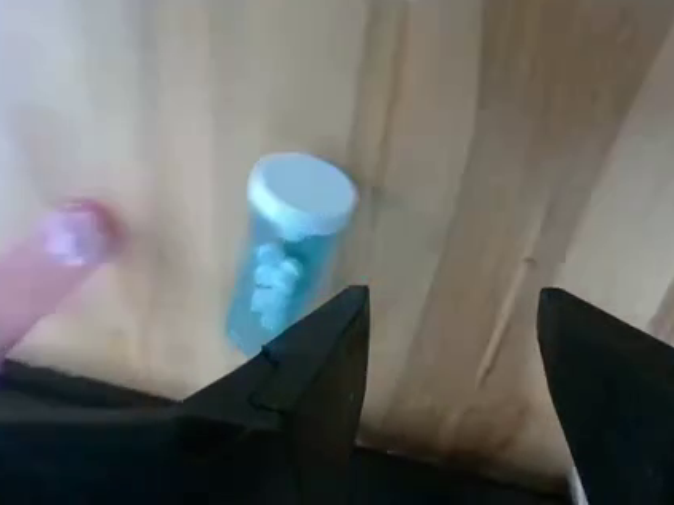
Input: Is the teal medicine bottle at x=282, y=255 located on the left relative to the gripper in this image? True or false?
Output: true
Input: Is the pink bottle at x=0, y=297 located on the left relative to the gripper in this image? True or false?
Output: true
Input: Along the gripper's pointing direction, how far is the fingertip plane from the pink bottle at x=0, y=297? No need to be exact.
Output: Depth-wise, along the approach, the pink bottle at x=0, y=297 lies in front of the fingers by 0.02 meters.
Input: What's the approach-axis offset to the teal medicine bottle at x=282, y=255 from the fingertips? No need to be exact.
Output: Along where the gripper points, the separation between its tips and the teal medicine bottle at x=282, y=255 is 0.04 meters.
